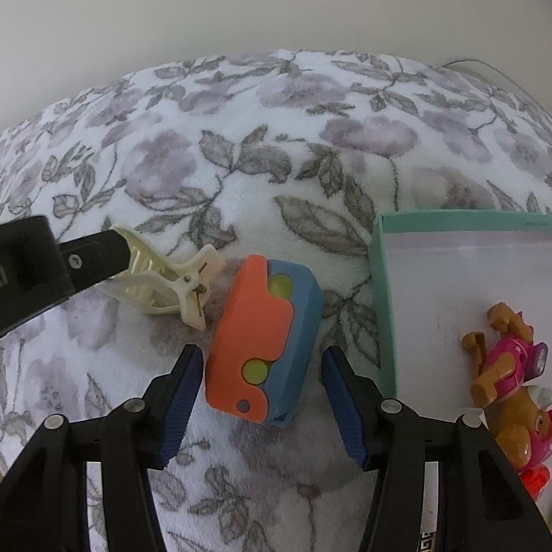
gripper aperture needed for the block toy?
=> 1.7 in
Is it the block toy or the blanket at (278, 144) that's closer to the camera?
=> The block toy
